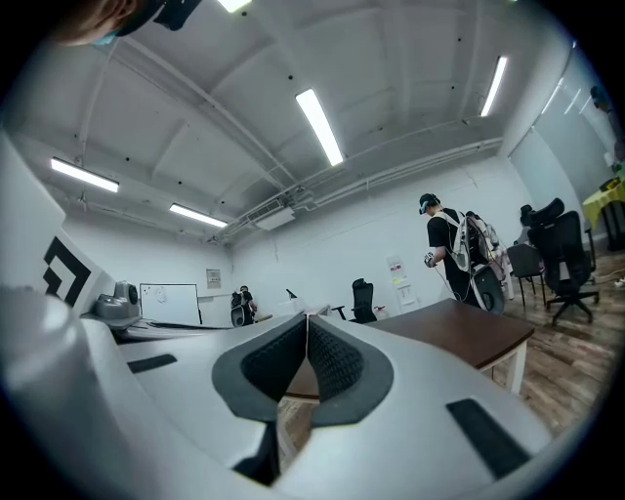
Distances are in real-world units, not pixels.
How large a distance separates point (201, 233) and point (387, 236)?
4.475 meters

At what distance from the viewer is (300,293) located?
328.2cm

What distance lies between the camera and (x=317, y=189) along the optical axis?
3.266m

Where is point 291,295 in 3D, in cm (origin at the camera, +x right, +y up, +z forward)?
(-37.1, -109.3, 306.9)

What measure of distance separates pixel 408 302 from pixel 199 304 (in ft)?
15.185

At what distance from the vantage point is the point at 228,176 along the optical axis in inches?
99.43

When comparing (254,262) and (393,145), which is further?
(254,262)

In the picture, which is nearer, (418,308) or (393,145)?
(418,308)

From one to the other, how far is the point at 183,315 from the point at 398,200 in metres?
5.054

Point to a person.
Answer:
(451, 259)

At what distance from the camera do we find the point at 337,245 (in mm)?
3155

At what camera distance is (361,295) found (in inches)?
91.81

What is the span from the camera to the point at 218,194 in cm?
288.7

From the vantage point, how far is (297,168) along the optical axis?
2985mm

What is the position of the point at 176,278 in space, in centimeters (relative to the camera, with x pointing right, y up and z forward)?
(-315.8, -81.7, 278.2)

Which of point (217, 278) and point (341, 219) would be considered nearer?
point (341, 219)

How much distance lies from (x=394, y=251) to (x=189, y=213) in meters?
3.873

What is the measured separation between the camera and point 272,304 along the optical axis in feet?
11.567
